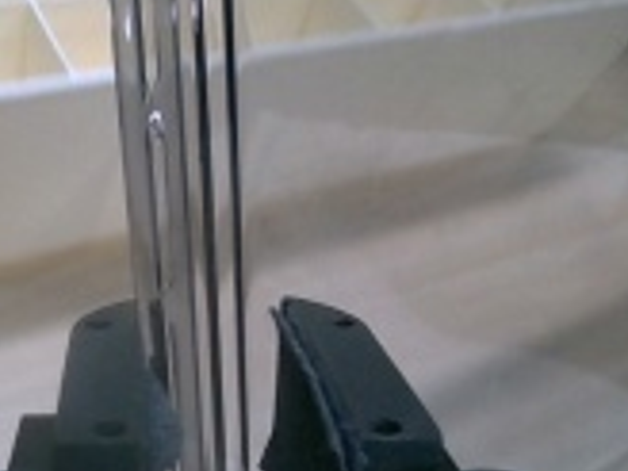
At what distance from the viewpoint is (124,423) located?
7.6cm

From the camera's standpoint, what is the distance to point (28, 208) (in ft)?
0.714

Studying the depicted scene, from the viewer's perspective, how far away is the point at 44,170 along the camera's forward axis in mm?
207

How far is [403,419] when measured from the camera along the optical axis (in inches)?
3.17

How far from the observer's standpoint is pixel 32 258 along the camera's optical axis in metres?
0.239

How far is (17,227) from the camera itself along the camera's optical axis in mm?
223

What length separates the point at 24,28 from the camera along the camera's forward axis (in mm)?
248

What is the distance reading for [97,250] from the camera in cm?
25.2

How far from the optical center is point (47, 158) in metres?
0.204

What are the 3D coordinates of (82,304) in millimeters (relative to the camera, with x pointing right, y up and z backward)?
(-68, -20, -238)
